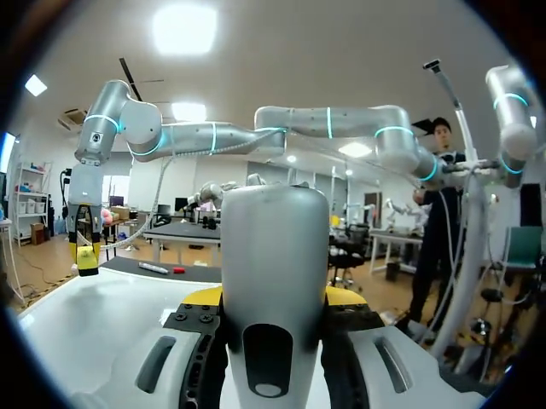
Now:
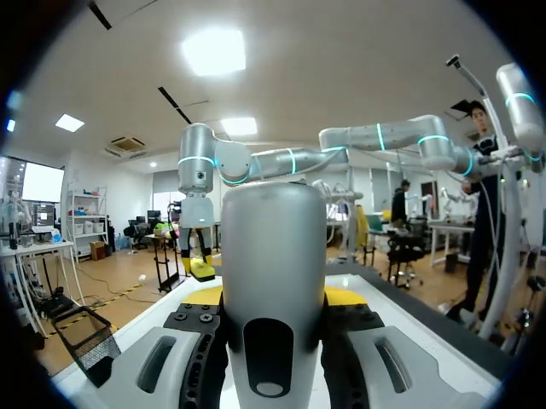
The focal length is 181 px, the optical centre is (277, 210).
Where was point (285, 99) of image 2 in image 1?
[240, 89]
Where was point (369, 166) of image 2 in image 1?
[314, 170]
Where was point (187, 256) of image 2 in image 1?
[74, 240]
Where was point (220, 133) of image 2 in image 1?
[168, 117]
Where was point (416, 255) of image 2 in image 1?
[356, 261]
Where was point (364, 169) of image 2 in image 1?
[308, 172]
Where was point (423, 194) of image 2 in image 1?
[366, 204]
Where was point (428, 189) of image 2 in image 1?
[372, 199]
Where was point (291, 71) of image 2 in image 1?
[253, 60]
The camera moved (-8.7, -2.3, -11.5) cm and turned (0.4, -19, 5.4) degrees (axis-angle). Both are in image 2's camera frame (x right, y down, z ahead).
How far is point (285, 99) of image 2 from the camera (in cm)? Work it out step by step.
In image 1: (240, 89)
Lens distortion: too large to triangulate
Depth by eye ≈ 230.8 cm
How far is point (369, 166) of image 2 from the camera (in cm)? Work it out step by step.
In image 1: (314, 170)
Lens distortion: too large to triangulate
Depth by eye ≈ 459.4 cm
